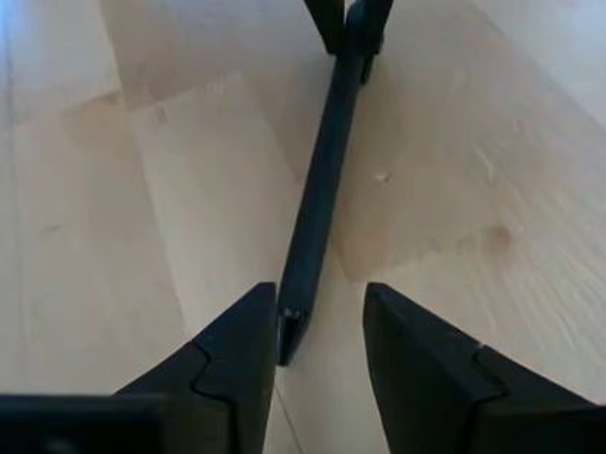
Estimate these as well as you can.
1. Quick one: the surface at (137, 100) or the surface at (330, 95), which is farther out from the camera?
surface at (137, 100)
2. So how far away from us is the surface at (388, 148) in this picture? Measure in centimetres. Just the number.
16.1
3. Depth reading at the surface at (570, 153)? Measure in centimetres. Just the number.
15.1
4. Depth reading at the surface at (498, 131)? Measure in centimetres. Just the number.
15.9
5. how far away is the surface at (330, 95) from the surface at (414, 141)
Measure in centimetres. Just the number.
3.2
